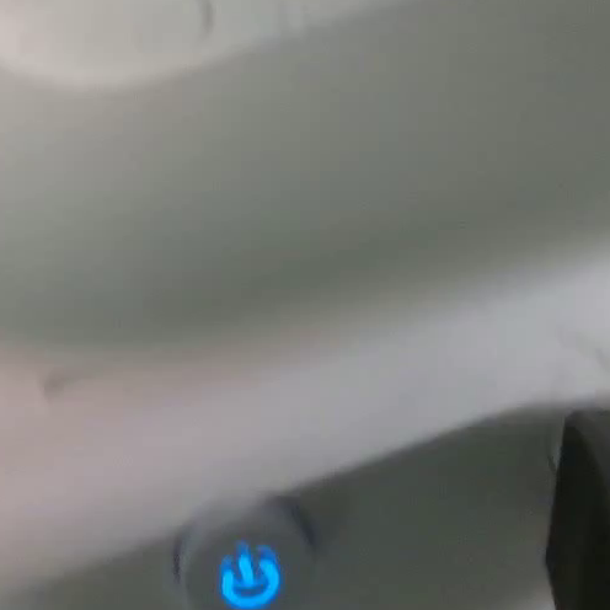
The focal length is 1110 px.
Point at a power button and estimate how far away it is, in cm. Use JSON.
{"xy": [246, 549], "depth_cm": 12.3}
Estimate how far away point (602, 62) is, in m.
0.11
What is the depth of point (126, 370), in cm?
11.4
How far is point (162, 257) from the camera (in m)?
0.11
